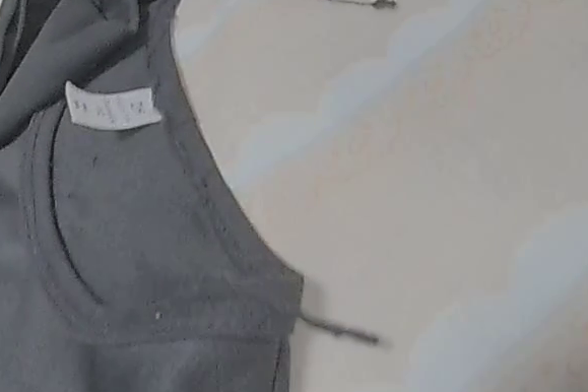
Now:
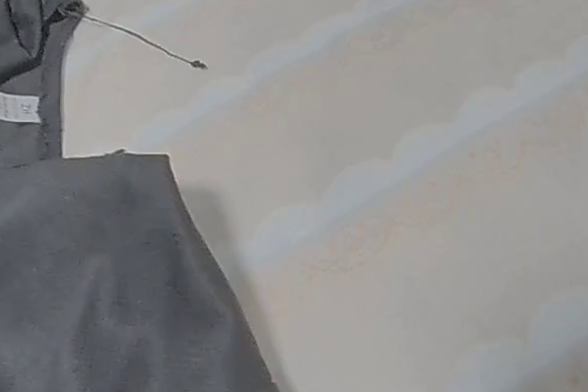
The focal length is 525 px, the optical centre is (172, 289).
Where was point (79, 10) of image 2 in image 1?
out of view
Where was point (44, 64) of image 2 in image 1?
[148, 45]
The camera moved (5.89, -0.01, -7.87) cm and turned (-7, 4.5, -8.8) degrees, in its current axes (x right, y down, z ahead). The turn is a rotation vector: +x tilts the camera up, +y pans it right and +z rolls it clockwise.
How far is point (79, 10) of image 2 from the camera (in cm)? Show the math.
Same point in image 1: out of view, so can't triangulate
Estimated depth ≈ 27.1 cm
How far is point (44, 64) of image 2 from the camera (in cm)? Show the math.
Same point in image 1: (148, 45)
Lens distortion: too large to triangulate
Estimated depth ≈ 25.7 cm
